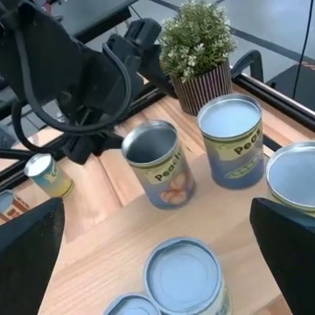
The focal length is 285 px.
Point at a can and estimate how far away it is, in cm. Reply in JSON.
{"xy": [158, 171], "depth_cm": 32.5}
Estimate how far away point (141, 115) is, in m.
0.763
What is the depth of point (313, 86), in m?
1.760
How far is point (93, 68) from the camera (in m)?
0.281
